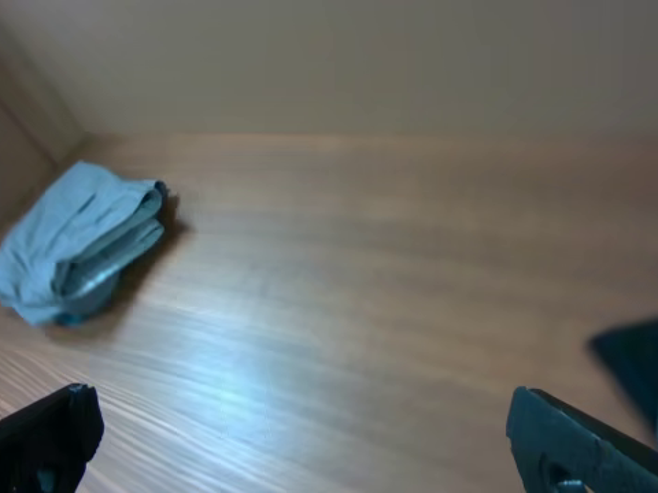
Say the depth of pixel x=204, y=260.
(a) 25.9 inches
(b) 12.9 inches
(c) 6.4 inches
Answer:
a
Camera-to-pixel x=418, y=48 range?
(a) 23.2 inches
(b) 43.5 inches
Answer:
a
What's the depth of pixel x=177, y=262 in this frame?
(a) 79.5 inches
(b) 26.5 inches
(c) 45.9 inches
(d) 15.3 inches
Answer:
b
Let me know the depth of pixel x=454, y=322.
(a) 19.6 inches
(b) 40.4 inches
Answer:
a
